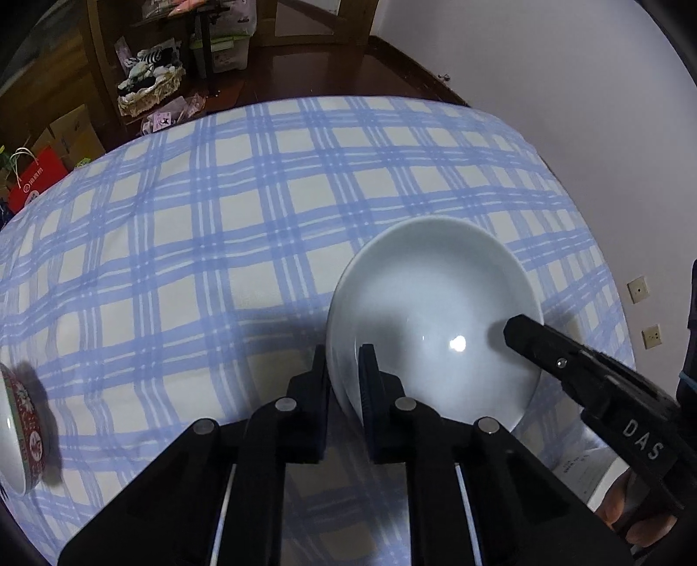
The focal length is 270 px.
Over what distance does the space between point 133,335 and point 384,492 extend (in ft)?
0.564

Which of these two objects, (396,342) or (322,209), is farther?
(322,209)

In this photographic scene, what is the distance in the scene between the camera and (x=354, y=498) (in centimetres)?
11.3

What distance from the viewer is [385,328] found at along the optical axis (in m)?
0.143

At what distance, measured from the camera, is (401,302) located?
144 mm

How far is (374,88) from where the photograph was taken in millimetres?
1104

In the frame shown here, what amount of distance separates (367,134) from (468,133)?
133mm

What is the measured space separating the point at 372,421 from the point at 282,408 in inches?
1.10

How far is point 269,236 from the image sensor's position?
0.164m

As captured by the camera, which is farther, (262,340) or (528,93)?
(528,93)

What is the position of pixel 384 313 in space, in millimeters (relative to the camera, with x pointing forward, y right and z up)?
(142, 19, -16)

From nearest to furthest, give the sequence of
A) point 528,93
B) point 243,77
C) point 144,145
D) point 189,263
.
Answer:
point 189,263 → point 144,145 → point 528,93 → point 243,77

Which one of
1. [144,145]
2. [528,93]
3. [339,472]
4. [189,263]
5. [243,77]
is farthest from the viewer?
[243,77]

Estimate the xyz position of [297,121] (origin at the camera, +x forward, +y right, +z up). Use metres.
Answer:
(0.204, -0.045, 0.142)

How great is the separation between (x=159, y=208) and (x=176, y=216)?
0.061 ft

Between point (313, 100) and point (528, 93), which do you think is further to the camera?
point (528, 93)

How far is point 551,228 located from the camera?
0.225 m

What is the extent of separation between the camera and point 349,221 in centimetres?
17.6

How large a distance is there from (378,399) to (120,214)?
0.213 meters

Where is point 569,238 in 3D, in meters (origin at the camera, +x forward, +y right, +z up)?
(0.235, 0.260, 0.053)

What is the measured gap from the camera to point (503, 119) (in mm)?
885

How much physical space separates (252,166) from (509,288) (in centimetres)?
19.0

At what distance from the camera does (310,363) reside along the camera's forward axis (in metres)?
0.138
